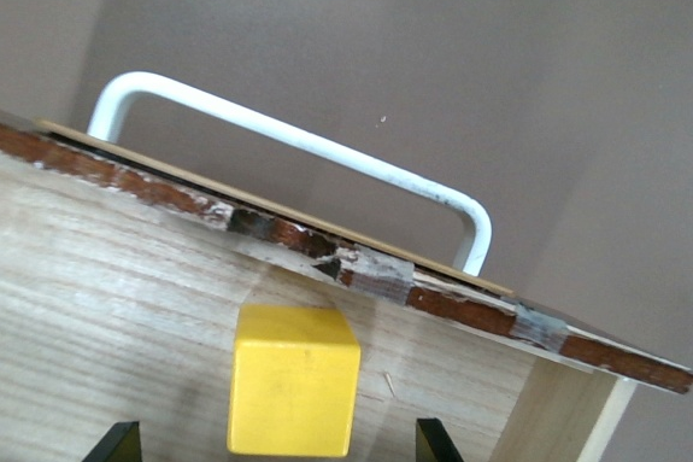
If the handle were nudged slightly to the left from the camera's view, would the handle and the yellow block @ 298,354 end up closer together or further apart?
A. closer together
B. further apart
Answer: B. further apart
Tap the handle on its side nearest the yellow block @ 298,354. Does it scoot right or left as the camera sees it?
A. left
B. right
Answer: A. left
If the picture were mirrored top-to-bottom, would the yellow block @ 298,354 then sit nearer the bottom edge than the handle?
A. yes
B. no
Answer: B. no
